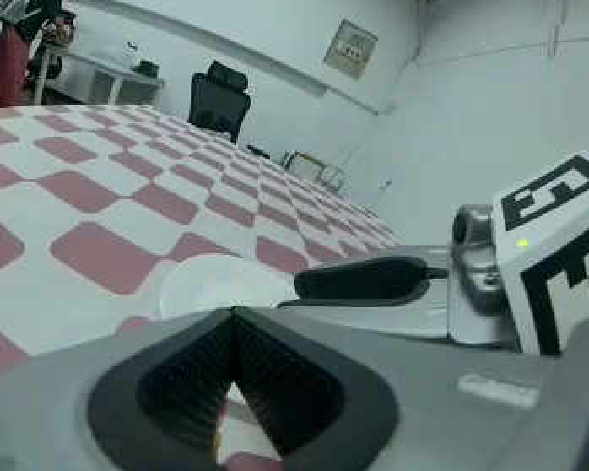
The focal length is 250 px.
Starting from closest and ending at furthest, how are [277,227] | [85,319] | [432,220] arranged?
[85,319] < [277,227] < [432,220]

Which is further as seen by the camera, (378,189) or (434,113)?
(378,189)

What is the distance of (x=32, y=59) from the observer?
137.9cm

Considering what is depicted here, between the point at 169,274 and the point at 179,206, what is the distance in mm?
148

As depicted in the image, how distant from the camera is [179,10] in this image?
1891 millimetres

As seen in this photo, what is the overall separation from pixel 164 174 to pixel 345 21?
3002 millimetres

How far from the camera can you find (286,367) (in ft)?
0.274

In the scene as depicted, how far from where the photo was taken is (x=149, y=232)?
0.239m

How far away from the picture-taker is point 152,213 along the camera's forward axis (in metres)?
0.268

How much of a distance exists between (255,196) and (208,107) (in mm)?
1497

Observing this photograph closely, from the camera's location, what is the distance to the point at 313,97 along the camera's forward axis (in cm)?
264.7

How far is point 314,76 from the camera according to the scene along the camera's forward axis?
8.205 feet

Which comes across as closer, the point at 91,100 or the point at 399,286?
the point at 399,286

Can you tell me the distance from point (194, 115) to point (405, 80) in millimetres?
2349

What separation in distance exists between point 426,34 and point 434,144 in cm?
155.2

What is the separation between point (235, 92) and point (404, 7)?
235.2 cm

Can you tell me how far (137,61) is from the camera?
1.992 meters

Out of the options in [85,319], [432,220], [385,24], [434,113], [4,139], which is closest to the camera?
[85,319]

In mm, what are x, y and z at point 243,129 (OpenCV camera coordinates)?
(-544, -1216, 2707)

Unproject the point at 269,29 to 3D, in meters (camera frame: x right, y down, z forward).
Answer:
(-0.150, -2.164, 2.178)

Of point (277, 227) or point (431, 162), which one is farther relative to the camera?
point (431, 162)

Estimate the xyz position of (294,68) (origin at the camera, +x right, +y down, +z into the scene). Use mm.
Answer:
(83, -1787, 2431)

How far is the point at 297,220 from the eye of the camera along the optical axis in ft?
1.717
